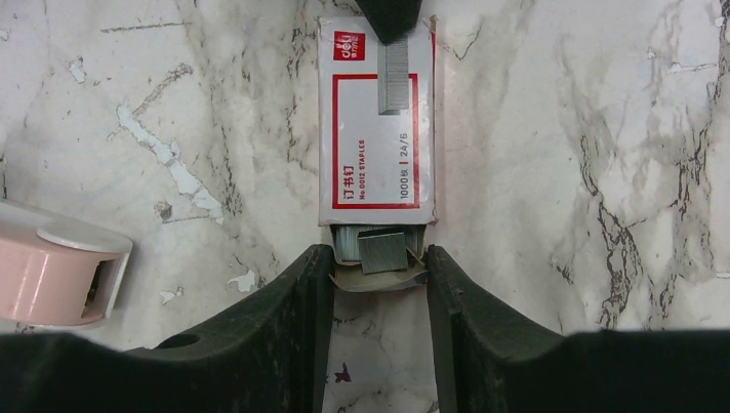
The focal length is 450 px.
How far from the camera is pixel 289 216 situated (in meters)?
0.157

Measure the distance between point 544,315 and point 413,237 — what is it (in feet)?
0.178

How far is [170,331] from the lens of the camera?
0.159 metres

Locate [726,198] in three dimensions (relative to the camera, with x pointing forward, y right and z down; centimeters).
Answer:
(14.6, 12.7, -0.3)

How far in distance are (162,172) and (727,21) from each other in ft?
0.680

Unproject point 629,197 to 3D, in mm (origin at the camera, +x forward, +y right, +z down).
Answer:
(149, 92, -3)

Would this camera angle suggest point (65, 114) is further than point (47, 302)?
Yes

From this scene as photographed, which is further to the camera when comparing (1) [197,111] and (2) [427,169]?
(1) [197,111]

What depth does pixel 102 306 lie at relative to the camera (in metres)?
0.148

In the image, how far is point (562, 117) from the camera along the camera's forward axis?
0.151m

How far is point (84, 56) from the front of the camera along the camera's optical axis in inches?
6.39

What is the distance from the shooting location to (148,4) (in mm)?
161

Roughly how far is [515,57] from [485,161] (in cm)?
3.8

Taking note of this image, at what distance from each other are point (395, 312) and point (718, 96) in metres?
0.137

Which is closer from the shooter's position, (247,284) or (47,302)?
(47,302)

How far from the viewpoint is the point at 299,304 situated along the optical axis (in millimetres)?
99

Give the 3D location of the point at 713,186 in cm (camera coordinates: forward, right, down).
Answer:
(14.7, 12.2, -0.7)

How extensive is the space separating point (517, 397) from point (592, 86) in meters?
0.135

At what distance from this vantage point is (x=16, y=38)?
0.164 m

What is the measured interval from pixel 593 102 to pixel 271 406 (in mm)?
140

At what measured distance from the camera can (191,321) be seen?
0.520 feet
